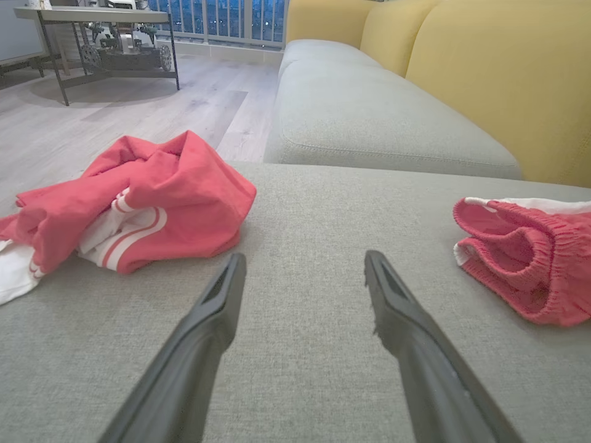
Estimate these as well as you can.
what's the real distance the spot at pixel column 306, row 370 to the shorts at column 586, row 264 7.8 inches
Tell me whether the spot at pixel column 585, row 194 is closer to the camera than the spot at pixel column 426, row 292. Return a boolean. false
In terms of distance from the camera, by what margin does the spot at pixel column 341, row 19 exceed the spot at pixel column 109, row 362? 74.7 inches
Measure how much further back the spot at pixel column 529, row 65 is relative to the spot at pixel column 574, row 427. 18.9 inches
